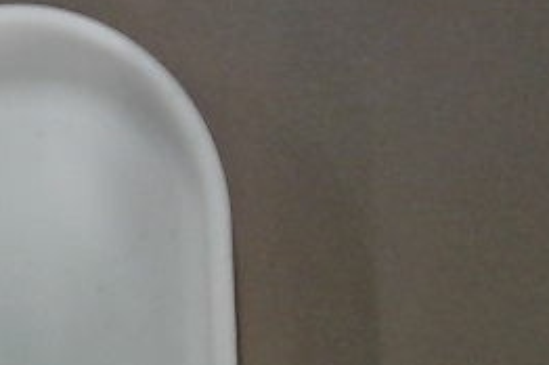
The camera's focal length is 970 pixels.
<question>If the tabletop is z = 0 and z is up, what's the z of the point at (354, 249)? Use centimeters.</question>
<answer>about 0.0 centimeters</answer>
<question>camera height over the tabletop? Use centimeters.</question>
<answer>about 15.6 centimeters</answer>
